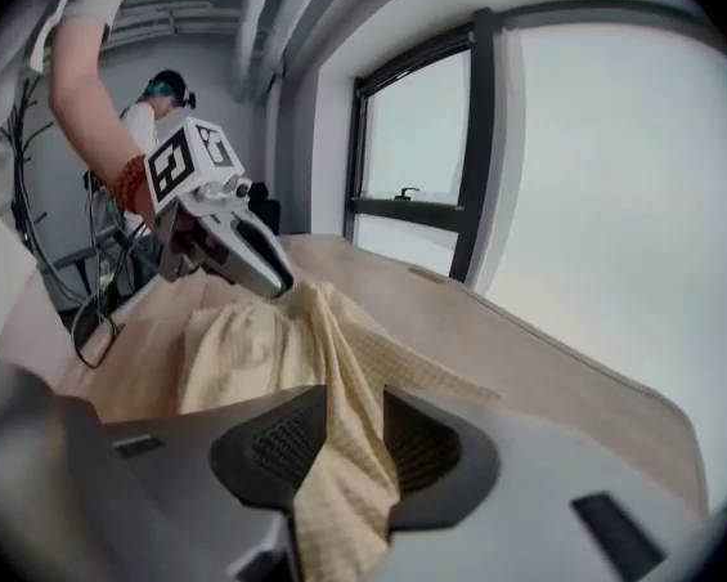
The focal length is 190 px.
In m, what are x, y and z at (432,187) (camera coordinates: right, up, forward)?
(0.334, 0.491, 0.835)

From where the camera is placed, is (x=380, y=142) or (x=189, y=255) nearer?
(x=189, y=255)

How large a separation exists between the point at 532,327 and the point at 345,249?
0.610m

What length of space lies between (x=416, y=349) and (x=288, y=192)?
6.013 feet

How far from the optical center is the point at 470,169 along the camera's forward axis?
0.580 meters

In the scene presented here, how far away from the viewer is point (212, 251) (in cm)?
14.4

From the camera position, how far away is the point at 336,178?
1.186 metres

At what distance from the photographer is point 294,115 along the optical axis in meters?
1.245

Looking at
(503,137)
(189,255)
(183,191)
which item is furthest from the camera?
(503,137)

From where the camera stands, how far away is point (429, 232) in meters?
0.874

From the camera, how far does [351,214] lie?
133.2 cm

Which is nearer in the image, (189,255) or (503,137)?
(189,255)

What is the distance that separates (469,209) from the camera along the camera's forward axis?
2.053 ft

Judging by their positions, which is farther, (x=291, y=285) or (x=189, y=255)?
(x=291, y=285)

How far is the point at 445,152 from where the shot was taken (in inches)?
28.57

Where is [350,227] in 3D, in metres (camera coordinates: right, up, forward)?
(-0.092, 0.467, 1.375)

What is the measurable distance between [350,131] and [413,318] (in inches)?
53.69

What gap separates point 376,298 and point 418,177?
0.830 metres

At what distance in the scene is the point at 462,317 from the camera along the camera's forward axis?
12.89 inches

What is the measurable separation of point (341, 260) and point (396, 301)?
0.270m

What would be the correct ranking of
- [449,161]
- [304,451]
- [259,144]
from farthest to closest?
1. [259,144]
2. [449,161]
3. [304,451]

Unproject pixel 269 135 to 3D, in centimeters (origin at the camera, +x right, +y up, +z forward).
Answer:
(-79.9, 135.0, 130.2)

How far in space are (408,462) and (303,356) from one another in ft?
0.526
